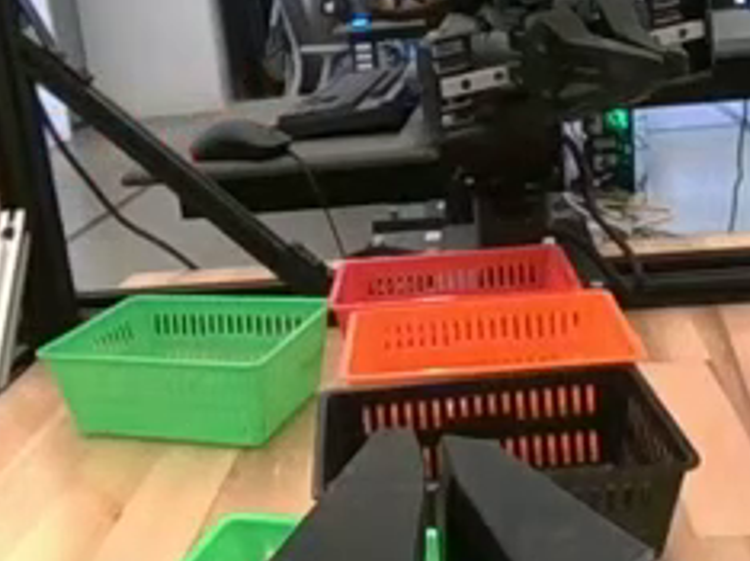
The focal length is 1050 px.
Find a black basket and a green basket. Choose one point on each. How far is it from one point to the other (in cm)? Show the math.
Black basket: at (578, 421), depth ≈ 51.2 cm
Green basket: at (177, 367), depth ≈ 57.2 cm
Difference across the image ≈ 20.7 cm
Depth difference = 57.2 - 51.2 = 6.0 cm
Straight-line distance = sqrt(difference across the image^2 + depth difference^2) = sqrt(20.7^2 + 6.0^2) = 21.6 cm
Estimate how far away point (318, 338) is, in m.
0.633
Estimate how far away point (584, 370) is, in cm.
50.4
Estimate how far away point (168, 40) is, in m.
4.780
